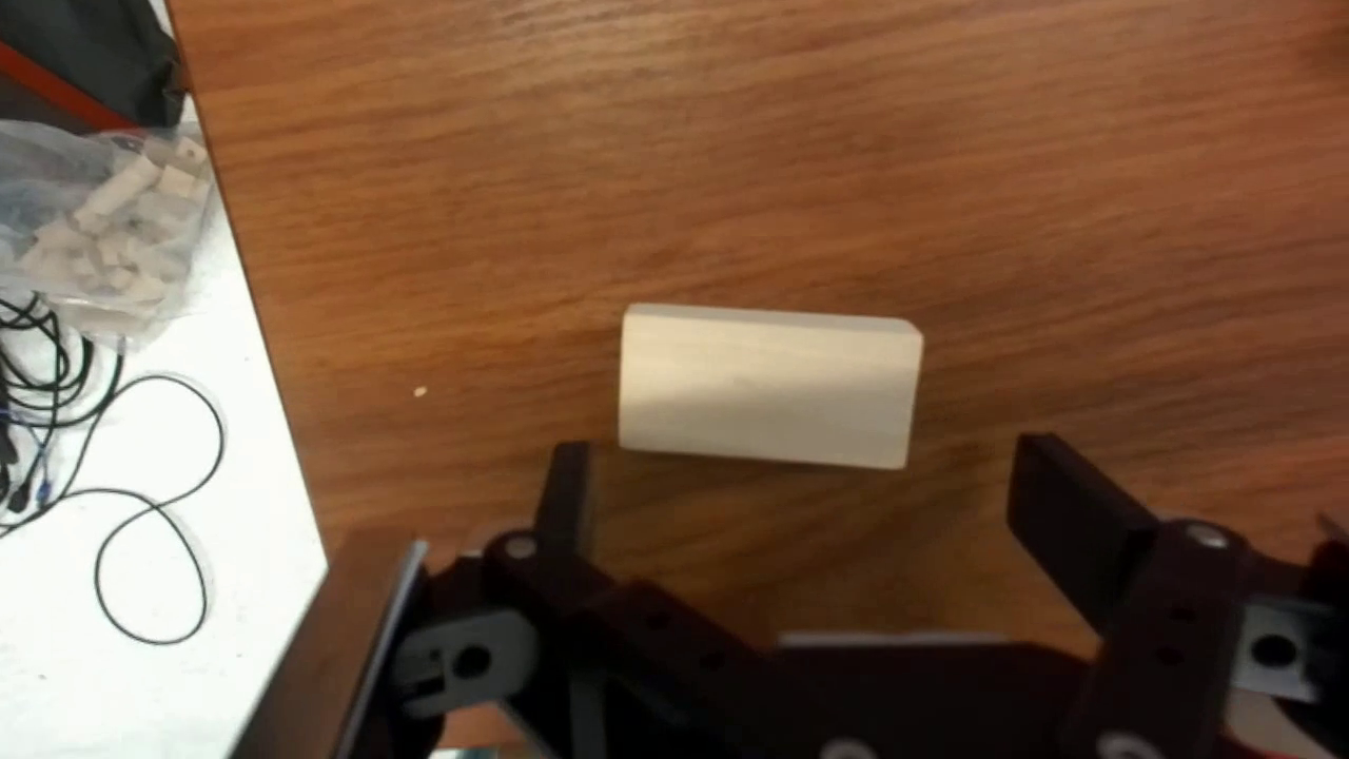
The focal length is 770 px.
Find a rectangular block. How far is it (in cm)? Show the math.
Location: (780, 386)
Endpoints: (621, 373), (913, 395)
Span in the image = sqrt((913 - 621)^2 + (395 - 373)^2) = 293 px
True span: about 6.0 cm
Depth = focal length * true span / span in the image = 770 * 6.0 / 293 = 15.8 cm
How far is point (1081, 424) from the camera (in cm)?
16.7
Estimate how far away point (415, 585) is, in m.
0.105
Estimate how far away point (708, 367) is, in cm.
15.9
